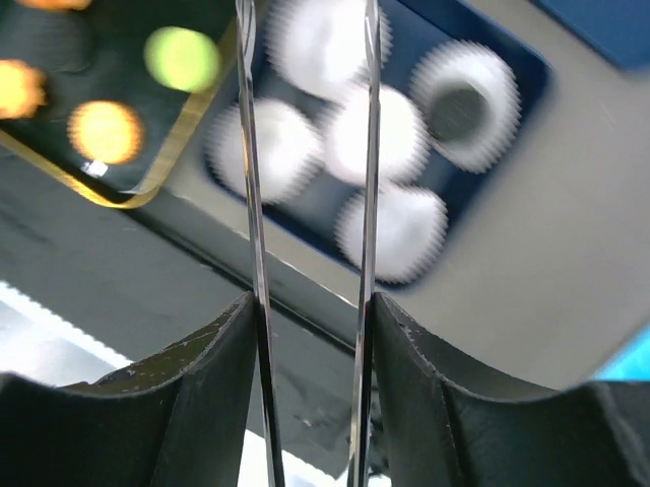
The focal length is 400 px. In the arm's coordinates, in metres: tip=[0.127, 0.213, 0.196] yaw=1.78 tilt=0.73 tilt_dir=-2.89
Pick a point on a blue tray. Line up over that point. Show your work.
Blue tray: pixel (308, 215)
Going straight down, the gripper lands at: (326, 238)
Error right in the image ≈ -0.015 m
Error up in the image ≈ 0.019 m
Image right, in the arm's axes = (cos(yaw), sin(yaw)) = (cos(1.78), sin(1.78)) = (-0.208, 0.978)
Image up, in the arm's axes = (-sin(yaw), cos(yaw)) = (-0.978, -0.208)
Move = error right × image right + error up × image up = -0.015 × (-0.208, 0.978) + 0.019 × (-0.978, -0.208) = (-0.015, -0.019) m
Goal = tip + move = (0.127, 0.213) + (-0.015, -0.019) = (0.112, 0.194) m
Distance to move = √((-0.015)² + (-0.019)²) = 0.024 m
Lined up already (within 0.02 m)? 0.024 ≥ 0.02, so no
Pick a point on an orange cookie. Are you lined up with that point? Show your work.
Orange cookie: pixel (105, 129)
Going straight down, the gripper lands at: (326, 238)
Error right in the image ≈ -0.175 m
Error up in the image ≈ 0.086 m
Image right, in the arm's axes = (cos(yaw), sin(yaw)) = (cos(1.78), sin(1.78)) = (-0.208, 0.978)
Image up, in the arm's axes = (-sin(yaw), cos(yaw)) = (-0.978, -0.208)
Move = error right × image right + error up × image up = -0.175 × (-0.208, 0.978) + 0.086 × (-0.978, -0.208) = (-0.048, -0.189) m
Goal = tip + move = (0.127, 0.213) + (-0.048, -0.189) = (0.079, 0.024) m
Distance to move = √((-0.048)² + (-0.189)²) = 0.195 m
Lined up (within 0.02 m)? 0.195 ≥ 0.02, so no
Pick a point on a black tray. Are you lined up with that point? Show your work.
Black tray: pixel (120, 24)
Going straight down, the gripper lands at: (326, 238)
Error right in the image ≈ -0.161 m
Error up in the image ≈ 0.166 m
Image right, in the arm's axes = (cos(yaw), sin(yaw)) = (cos(1.78), sin(1.78)) = (-0.208, 0.978)
Image up, in the arm's axes = (-sin(yaw), cos(yaw)) = (-0.978, -0.208)
Move = error right × image right + error up × image up = -0.161 × (-0.208, 0.978) + 0.166 × (-0.978, -0.208) = (-0.129, -0.192) m
Goal = tip + move = (0.127, 0.213) + (-0.129, -0.192) = (-0.002, 0.021) m
Distance to move = √((-0.129)² + (-0.192)²) = 0.231 m
Lined up (within 0.02 m)? 0.231 ≥ 0.02, so no
